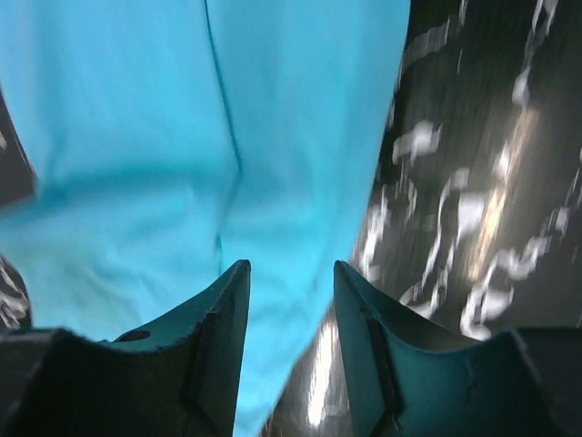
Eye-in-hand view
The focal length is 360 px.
Going straight from the turquoise cloth at column 182, row 109 to the surface at column 154, row 326 covers 0.125 m.
A straight line from the surface at column 438, row 76 to the surface at column 126, row 24 would be 0.148 m long.
The camera's distance to the surface at column 318, row 157 comes out to 0.180 m.
